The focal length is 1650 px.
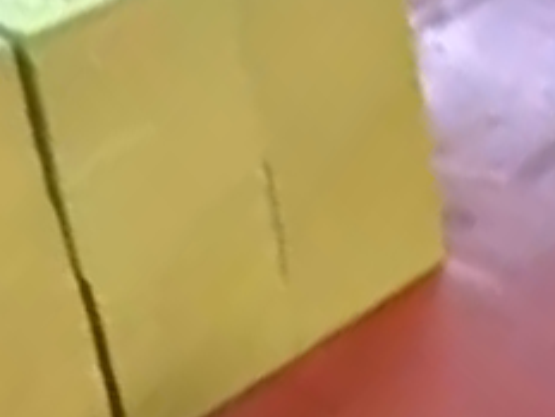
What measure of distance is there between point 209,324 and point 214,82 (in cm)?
11.4

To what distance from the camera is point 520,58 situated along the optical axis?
111.0 cm

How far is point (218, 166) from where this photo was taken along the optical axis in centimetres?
76.6

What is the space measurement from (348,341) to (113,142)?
20.0 centimetres

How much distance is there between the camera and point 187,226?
75.7 centimetres

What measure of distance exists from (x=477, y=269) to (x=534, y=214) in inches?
3.50

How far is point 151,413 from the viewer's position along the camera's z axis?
765mm

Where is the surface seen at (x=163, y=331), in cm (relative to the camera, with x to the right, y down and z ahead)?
(-5.2, 5.7, 75.8)

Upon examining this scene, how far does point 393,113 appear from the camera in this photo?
2.788ft

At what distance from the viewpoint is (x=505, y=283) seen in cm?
87.6

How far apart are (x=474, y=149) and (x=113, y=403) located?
0.33m

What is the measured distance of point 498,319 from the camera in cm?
86.1

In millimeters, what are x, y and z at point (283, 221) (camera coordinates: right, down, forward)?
(3, 7, 808)

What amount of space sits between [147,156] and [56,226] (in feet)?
0.17

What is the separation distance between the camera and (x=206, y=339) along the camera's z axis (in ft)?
2.55

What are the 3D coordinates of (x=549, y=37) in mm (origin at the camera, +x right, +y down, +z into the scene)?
(188, -118, 1141)

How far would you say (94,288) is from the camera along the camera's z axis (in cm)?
73.4

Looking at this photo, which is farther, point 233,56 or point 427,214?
point 427,214

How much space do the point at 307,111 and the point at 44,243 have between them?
158 millimetres

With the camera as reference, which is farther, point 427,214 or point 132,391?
point 427,214
